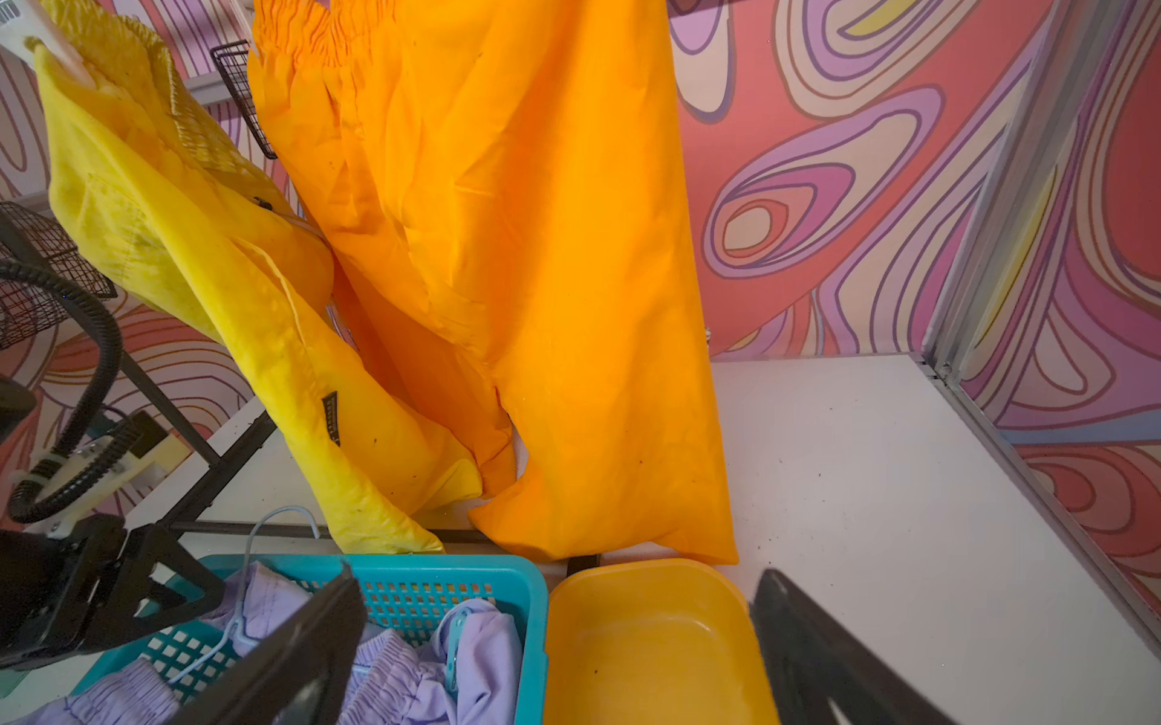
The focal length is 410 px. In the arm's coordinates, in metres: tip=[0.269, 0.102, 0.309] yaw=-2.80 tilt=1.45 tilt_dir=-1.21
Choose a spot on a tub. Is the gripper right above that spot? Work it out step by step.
Tub: pixel (653, 640)
Where the gripper would land: below the image
Gap right in the image: about 0.034 m
Gap up in the image: about 0.117 m
Image right, in the arm's axes = (cos(yaw), sin(yaw)) = (cos(-2.80), sin(-2.80)) = (-0.942, -0.335)
Image up, in the arm's axes = (-sin(yaw), cos(yaw)) = (0.335, -0.942)
Move = gap right * image right + gap up * image up = 0.034 * (-0.942, -0.335) + 0.117 * (0.335, -0.942) = (0.007, -0.122) m
Target = tip + move = (0.269, 0.102) + (0.007, -0.122) = (0.276, -0.020) m
Length of the move = sqrt(0.007^2 + (-0.122)^2) = 0.122 m
Lined up (within 0.02 m)? 0.122 >= 0.02, so no
